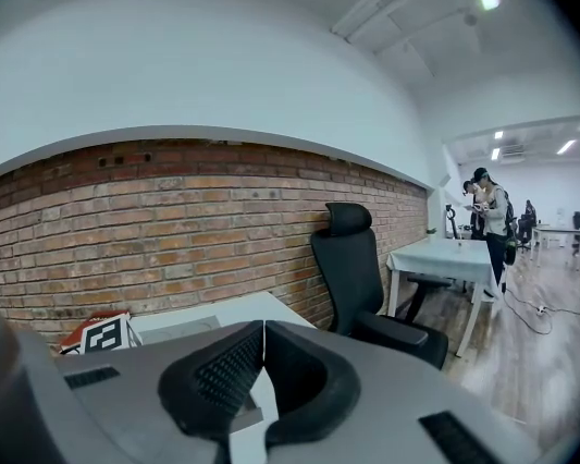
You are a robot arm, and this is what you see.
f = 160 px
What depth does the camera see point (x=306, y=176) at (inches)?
approx. 33.2 in
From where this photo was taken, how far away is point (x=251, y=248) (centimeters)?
approx. 69.1 cm
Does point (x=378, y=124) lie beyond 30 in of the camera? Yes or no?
yes
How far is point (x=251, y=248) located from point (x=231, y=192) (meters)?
approx. 0.256 m
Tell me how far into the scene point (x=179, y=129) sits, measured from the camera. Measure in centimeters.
approx. 43.3 cm
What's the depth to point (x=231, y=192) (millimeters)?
approx. 639 mm
